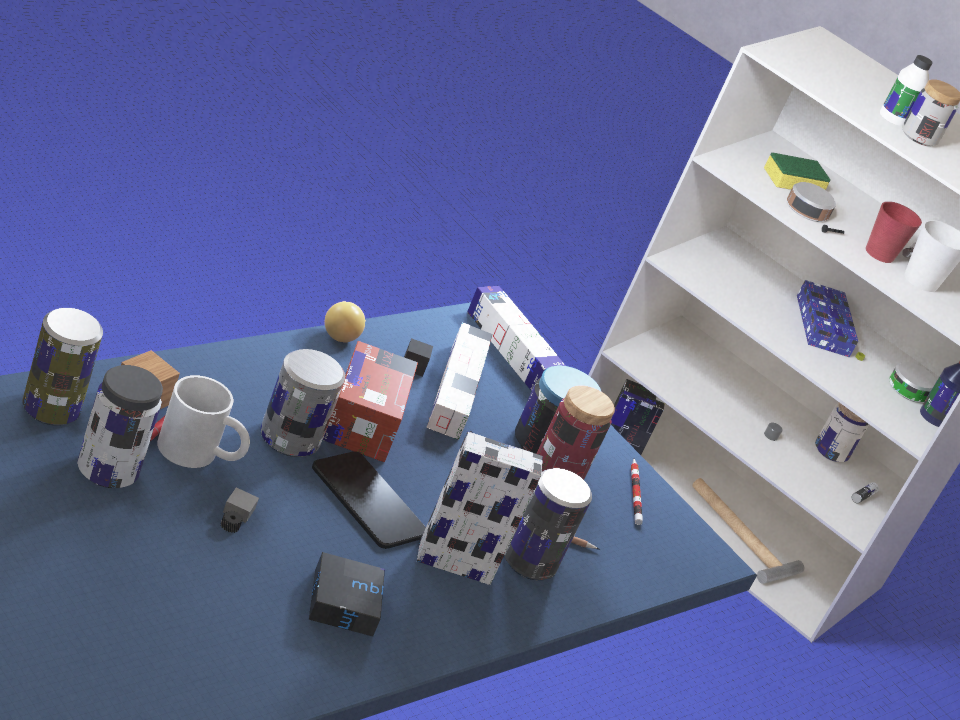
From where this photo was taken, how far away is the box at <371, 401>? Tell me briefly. Somewhere near 2.22 m.
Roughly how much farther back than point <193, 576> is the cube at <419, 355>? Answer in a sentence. I'd say 0.42 m.
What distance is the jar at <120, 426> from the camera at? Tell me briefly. 1.99 m, roughly.
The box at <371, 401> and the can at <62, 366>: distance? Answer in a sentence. The distance is about 0.37 m.
